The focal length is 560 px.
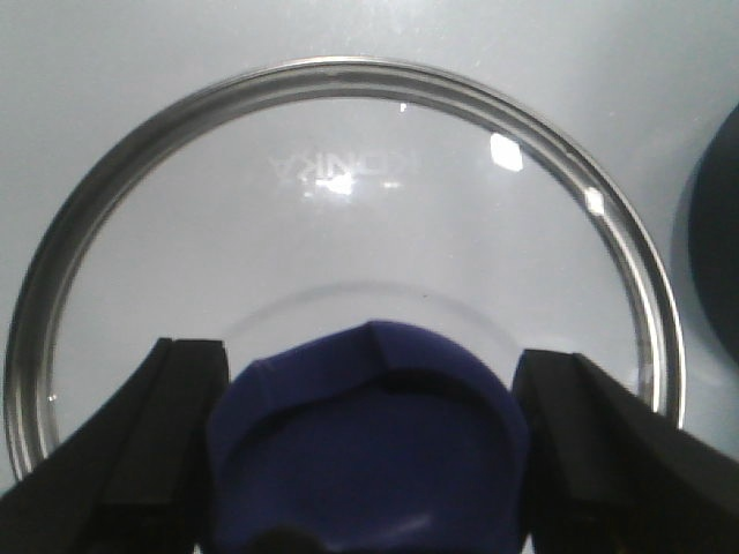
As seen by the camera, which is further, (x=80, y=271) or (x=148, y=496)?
(x=80, y=271)

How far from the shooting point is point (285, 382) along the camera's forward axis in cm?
9.0

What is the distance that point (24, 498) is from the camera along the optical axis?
68 millimetres

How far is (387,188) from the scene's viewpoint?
0.239m

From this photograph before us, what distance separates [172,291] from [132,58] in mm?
102

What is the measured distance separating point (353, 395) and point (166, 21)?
0.215 m

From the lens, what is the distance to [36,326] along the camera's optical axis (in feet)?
0.522

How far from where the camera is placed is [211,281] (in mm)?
236

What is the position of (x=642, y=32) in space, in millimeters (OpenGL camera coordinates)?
(116, 93, -243)

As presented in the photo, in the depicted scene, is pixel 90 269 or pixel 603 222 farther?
pixel 90 269

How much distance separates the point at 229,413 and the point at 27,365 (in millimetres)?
101

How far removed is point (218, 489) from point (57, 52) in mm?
230

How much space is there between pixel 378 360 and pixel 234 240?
159mm

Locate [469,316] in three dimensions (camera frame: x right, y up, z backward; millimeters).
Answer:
(42, -28, -238)

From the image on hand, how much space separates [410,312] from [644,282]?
0.310ft

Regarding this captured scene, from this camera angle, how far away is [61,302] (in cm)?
16.5

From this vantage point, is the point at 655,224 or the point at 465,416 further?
the point at 655,224

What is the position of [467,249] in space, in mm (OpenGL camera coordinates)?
(41, 1, -239)

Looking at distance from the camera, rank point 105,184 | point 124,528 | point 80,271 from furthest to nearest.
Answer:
point 80,271 → point 105,184 → point 124,528

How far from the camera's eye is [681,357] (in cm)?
17.3

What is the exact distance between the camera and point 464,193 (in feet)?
0.787

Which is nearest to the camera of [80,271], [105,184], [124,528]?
[124,528]

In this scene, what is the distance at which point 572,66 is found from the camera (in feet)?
0.796
